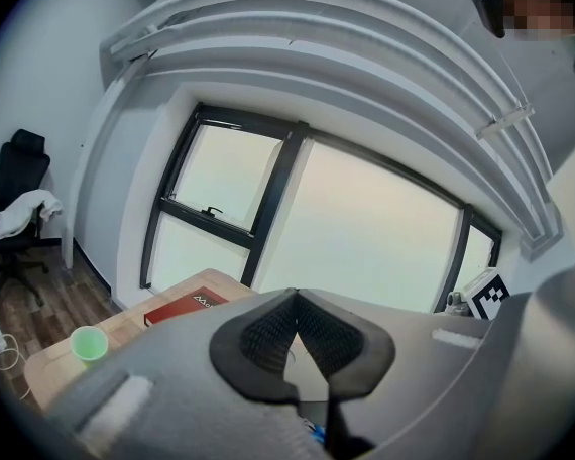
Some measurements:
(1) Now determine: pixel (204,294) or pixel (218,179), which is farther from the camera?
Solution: Pixel (218,179).
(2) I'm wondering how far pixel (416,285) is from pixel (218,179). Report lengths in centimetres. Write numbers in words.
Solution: One hundred eighty centimetres.
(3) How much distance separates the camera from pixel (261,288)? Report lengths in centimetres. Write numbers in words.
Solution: One hundred eight centimetres.
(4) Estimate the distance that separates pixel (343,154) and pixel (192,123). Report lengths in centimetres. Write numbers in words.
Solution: One hundred twenty-five centimetres.
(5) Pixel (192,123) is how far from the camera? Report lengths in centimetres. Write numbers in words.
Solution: Ninety-seven centimetres.
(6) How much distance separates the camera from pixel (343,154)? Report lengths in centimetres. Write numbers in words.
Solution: Ninety-nine centimetres.
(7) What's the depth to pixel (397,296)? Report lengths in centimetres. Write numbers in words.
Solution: One hundred two centimetres.
